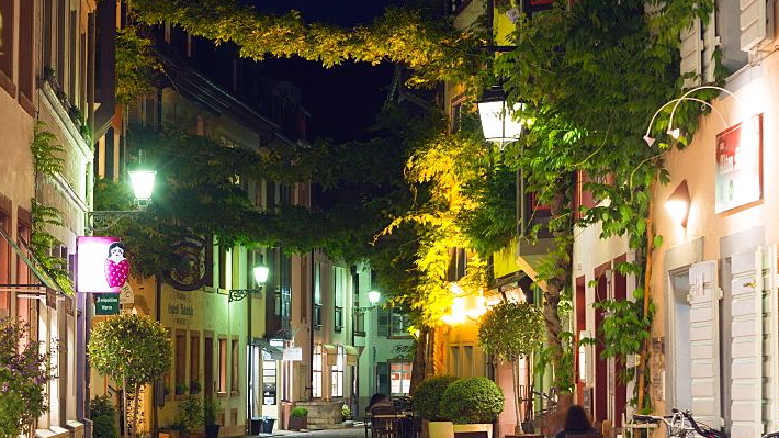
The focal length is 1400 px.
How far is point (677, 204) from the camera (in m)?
11.957
